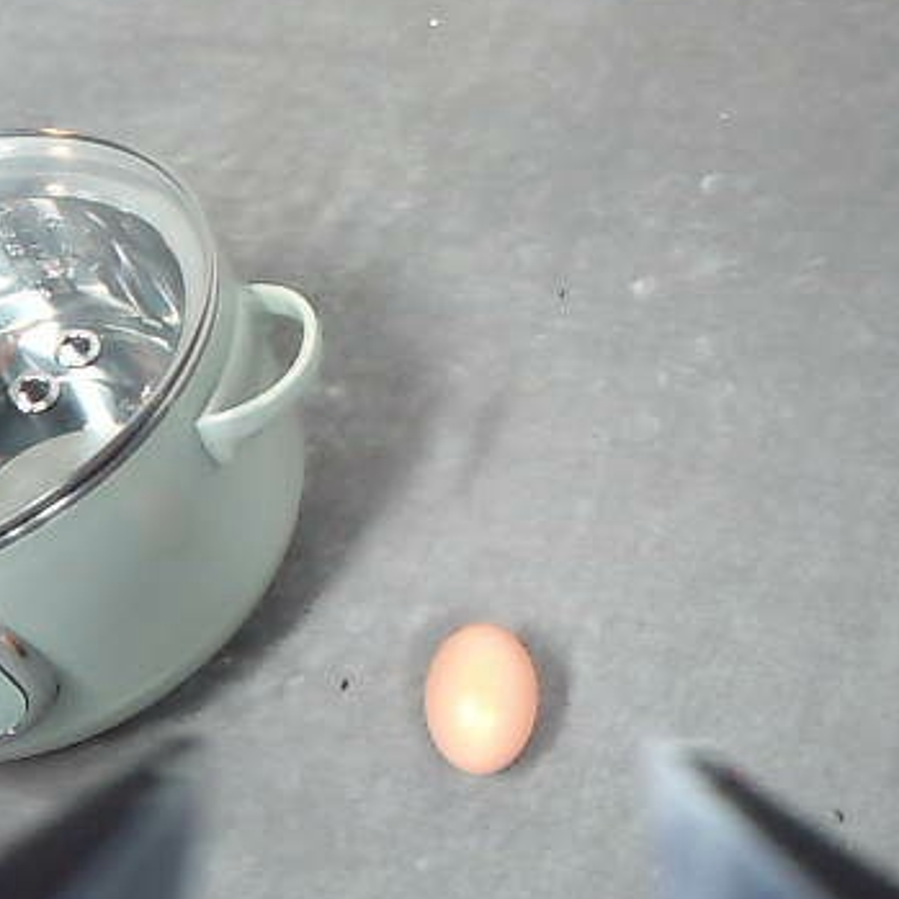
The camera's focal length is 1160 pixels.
Input: In gripper-forward terms, how far away is the egg at (485, 694) from the tips in centimetres?
Output: Around 26.5 centimeters
Input: quick check: the egg at (485, 694) left or right of the tool tip
Output: Right
